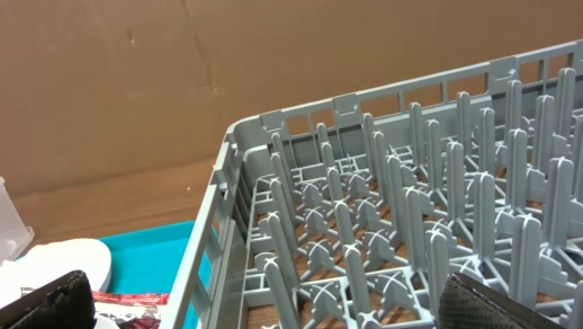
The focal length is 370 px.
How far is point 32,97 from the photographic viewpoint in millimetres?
597

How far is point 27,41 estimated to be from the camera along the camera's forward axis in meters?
0.552

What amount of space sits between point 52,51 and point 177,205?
0.333m

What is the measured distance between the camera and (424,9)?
1.775 ft

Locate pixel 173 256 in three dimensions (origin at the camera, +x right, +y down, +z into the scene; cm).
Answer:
(-13.5, 10.5, 41.2)

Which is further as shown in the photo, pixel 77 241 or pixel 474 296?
pixel 77 241

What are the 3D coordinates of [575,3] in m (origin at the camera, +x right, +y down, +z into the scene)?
(0.402, -0.228, 0.541)

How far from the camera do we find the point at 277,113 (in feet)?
1.540

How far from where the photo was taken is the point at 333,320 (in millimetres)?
290

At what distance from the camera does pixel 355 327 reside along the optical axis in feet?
0.896

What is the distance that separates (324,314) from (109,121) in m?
0.515

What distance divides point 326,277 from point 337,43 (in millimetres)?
370

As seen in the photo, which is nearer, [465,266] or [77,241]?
[465,266]

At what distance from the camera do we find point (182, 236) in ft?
1.434

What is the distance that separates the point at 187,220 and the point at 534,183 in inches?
15.31

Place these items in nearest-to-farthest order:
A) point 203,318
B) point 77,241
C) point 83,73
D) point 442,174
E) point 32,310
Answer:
point 32,310, point 203,318, point 442,174, point 77,241, point 83,73

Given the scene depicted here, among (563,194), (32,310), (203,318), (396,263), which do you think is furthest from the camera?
(396,263)

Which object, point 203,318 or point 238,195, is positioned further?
point 238,195

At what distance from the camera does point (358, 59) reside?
0.573 meters

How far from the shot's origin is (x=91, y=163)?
0.660 metres

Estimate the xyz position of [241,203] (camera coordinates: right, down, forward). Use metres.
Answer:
(-0.056, 0.043, 0.406)

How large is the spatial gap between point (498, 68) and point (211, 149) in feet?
1.460

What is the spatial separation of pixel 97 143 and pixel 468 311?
0.683m
